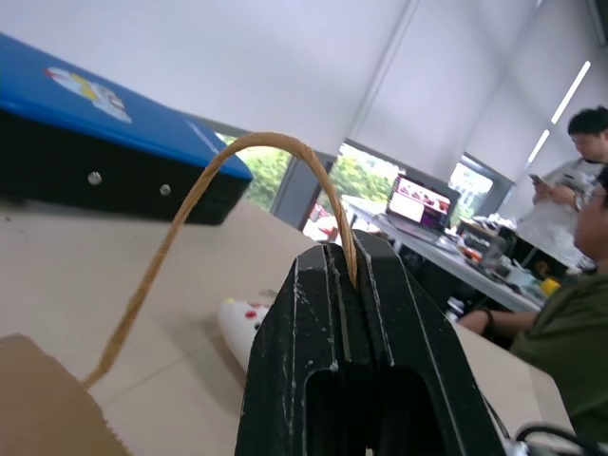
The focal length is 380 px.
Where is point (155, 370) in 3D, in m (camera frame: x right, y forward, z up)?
(-0.112, 0.274, -0.106)

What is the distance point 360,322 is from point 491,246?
153.2 centimetres

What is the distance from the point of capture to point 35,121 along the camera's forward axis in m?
0.325

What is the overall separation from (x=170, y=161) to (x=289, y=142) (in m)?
0.393

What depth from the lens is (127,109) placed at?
17.78 inches

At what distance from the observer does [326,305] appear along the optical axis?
65mm

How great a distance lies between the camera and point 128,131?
40.1 cm

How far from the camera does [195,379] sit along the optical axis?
285 mm

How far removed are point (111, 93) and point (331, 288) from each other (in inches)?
19.55

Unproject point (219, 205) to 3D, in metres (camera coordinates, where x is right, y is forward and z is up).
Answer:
(-0.129, 0.554, 0.034)

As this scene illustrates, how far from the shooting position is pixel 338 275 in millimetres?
74

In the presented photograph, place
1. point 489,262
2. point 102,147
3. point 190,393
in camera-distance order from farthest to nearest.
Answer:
point 489,262 > point 102,147 > point 190,393

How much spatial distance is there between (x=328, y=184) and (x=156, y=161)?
0.390 metres

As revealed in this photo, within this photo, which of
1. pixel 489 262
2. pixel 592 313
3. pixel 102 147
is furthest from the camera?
pixel 489 262

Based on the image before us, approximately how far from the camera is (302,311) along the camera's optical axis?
6.3 cm

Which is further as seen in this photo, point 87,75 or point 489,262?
point 489,262

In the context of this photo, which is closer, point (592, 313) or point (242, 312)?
point (242, 312)

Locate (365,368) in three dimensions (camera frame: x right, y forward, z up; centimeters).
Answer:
(0.9, 5.8, -2.2)

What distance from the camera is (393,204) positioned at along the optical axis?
1.583 metres

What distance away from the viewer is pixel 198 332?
33.5 cm

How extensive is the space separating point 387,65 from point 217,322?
140.5 centimetres

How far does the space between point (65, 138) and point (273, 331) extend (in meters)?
0.378

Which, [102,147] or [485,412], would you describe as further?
[102,147]
